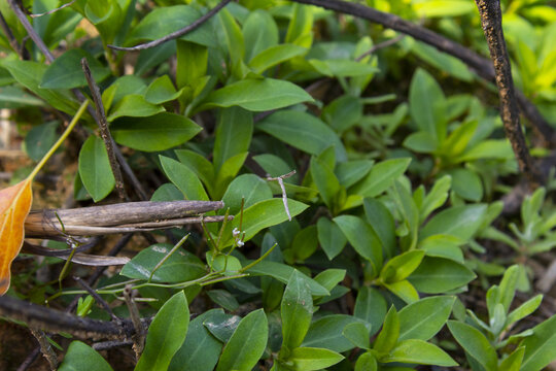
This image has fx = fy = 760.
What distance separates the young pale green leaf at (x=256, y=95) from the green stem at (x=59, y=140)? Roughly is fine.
0.10 m

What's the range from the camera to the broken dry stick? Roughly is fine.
0.35 m

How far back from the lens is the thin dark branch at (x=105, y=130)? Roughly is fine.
0.36 m

